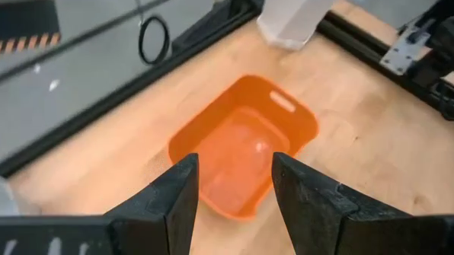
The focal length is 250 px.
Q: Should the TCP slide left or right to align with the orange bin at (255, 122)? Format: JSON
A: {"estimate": "right"}
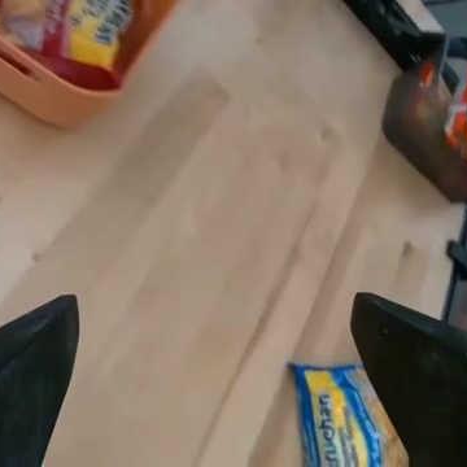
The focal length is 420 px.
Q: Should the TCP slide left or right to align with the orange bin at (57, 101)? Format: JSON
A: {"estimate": "left"}
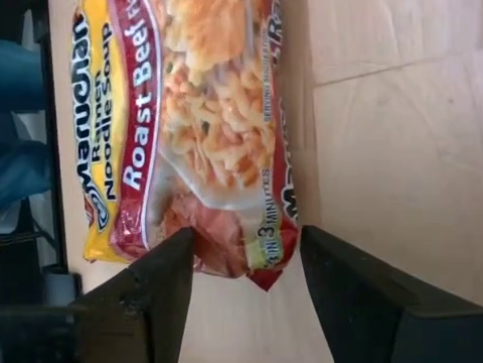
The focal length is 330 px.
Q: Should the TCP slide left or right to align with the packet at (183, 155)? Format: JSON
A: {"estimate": "left"}
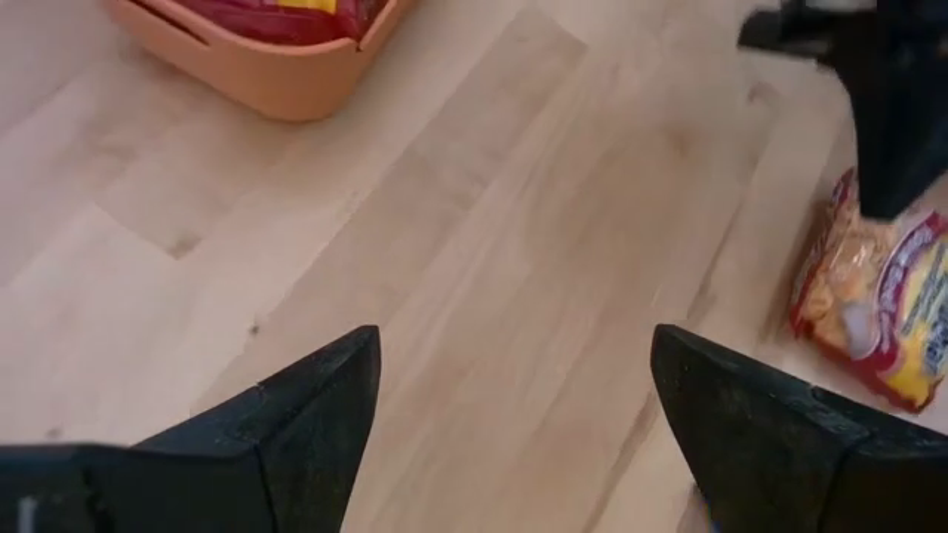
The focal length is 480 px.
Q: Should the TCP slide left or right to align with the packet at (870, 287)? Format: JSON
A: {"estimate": "right"}
